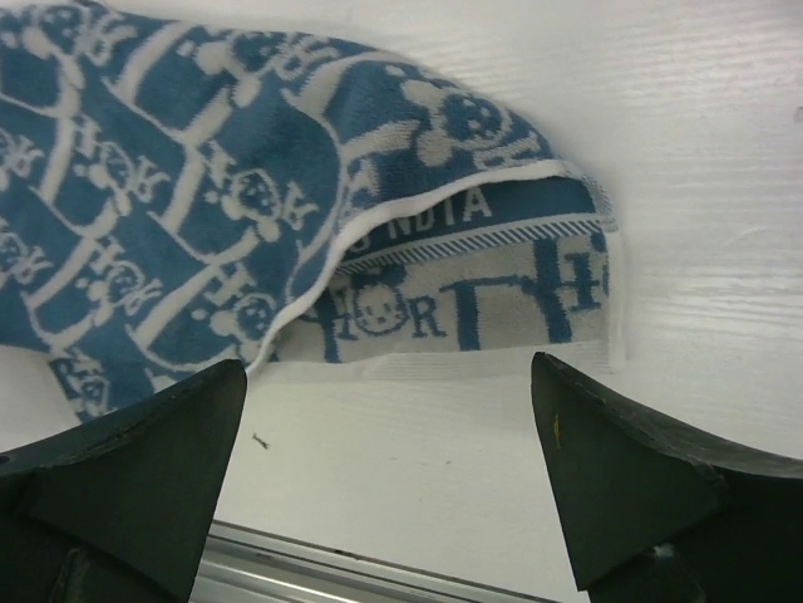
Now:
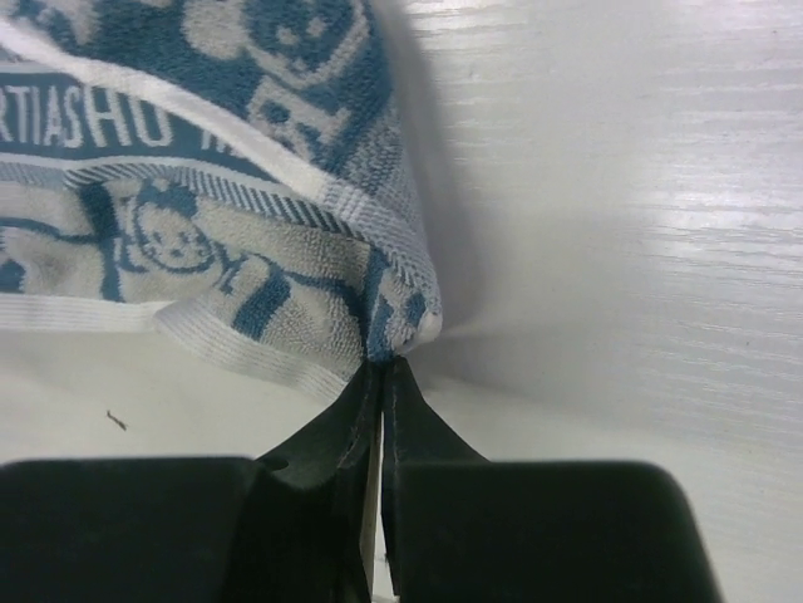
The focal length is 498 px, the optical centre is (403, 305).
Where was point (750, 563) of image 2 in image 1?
hidden
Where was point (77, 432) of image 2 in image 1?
hidden
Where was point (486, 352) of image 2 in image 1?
hidden
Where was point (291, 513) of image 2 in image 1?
on the gripper
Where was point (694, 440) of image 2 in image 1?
hidden
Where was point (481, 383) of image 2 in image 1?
hidden
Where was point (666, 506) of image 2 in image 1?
on the gripper
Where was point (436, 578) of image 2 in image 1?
on the gripper
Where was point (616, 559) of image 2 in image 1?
on the gripper
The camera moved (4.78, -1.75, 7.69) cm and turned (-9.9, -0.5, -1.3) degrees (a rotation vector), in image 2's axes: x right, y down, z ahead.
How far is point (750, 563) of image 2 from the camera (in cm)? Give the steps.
In image 1: hidden, so can't triangulate
Estimated depth ~ 15.0 cm
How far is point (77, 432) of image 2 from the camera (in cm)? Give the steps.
In image 1: hidden, so can't triangulate
Estimated depth ~ 25.1 cm
